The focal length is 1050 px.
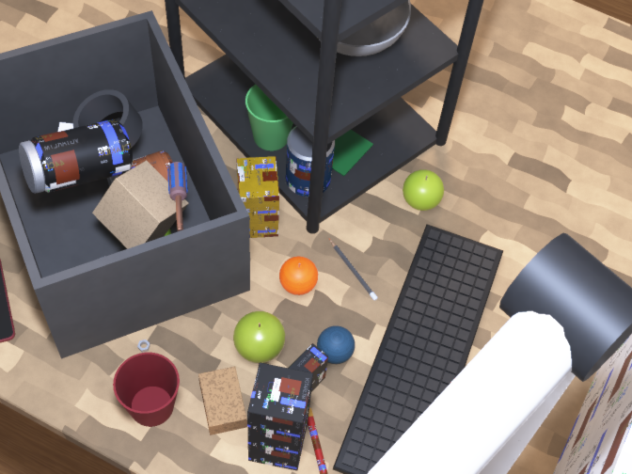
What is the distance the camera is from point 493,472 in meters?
1.055

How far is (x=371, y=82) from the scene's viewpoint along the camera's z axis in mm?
1550

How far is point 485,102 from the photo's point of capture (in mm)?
1840

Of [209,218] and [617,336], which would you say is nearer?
[617,336]

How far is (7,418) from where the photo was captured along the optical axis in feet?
8.084

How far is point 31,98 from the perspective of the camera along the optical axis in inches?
64.99

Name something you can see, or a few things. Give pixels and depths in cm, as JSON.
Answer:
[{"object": "box", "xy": [138, 206], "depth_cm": 149.1}, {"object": "keyboard", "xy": [420, 343], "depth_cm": 157.8}, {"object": "screwdriver", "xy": [178, 189], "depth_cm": 150.8}]

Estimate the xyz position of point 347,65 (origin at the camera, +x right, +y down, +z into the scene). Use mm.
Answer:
(47, -256, 1565)

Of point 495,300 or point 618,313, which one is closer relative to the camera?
point 618,313

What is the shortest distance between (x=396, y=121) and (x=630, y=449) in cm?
90.7

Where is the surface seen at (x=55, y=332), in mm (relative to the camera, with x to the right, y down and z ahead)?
(-367, 134, 1483)

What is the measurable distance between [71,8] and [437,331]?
892 millimetres

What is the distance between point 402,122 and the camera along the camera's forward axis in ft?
5.869

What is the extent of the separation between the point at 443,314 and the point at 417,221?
0.589 ft

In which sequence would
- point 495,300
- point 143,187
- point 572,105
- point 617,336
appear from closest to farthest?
point 617,336 → point 143,187 → point 495,300 → point 572,105

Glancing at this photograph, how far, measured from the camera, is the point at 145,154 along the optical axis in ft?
5.724

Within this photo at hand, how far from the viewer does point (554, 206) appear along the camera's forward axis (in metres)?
1.736

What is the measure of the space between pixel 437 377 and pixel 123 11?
883 mm
